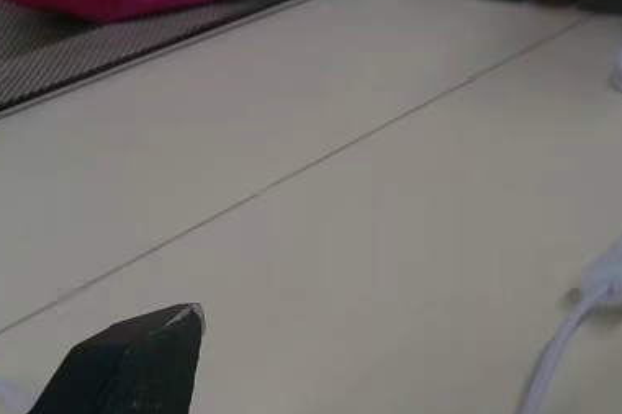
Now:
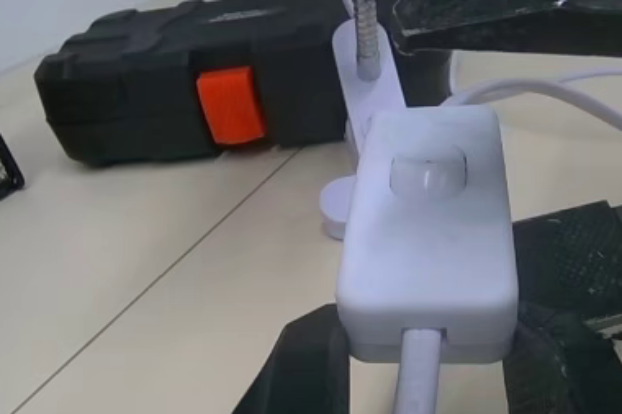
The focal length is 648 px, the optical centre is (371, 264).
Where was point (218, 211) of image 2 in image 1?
[519, 45]
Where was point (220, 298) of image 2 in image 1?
[518, 108]
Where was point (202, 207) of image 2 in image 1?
[506, 37]
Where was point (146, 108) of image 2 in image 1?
out of view
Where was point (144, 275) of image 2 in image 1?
[458, 76]
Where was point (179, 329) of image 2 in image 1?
[485, 120]
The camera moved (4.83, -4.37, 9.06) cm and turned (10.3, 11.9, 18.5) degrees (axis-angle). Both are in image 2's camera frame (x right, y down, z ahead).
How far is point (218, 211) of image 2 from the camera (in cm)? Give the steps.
Match in image 1: (519, 45)
Lens distortion: small
Corrected for the turn = (519, 45) rotated by (-10.3, -11.9, -18.5) degrees = (326, 157)
Shift in x = 326 - 218 = 108 px
Pixels from centre = 326 - 371 = -45 px
Depth = (focal length * move right - pixels from centre * move ahead) / shift = (648 * 4.83 - (-45) * 9.06) / 108 = (3129.84 - (-407.7)) / 108 = 3537.54 / 108 = 32.8 cm
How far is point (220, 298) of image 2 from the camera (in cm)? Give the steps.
Match in image 1: (518, 108)
Lens distortion: small
Corrected for the turn = (518, 108) rotated by (-10.3, -11.9, -18.5) degrees = (345, 212)
Shift in x = 345 - 220 = 125 px
Pixels from centre = 345 - 371 = -26 px
Depth = (focal length * move right - pixels from centre * move ahead) / shift = (648 * 4.83 - (-26) * 9.06) / 125 = (3129.84 - (-235.56)) / 125 = 3365.4 / 125 = 26.9 cm
